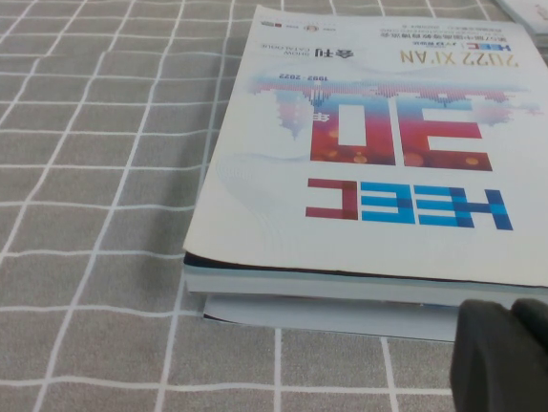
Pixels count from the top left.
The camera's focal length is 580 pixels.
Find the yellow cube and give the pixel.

I can't find the yellow cube in this picture.

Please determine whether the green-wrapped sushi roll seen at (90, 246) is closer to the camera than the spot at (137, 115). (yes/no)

I can't answer that: there isn't a green-wrapped sushi roll in the photo.

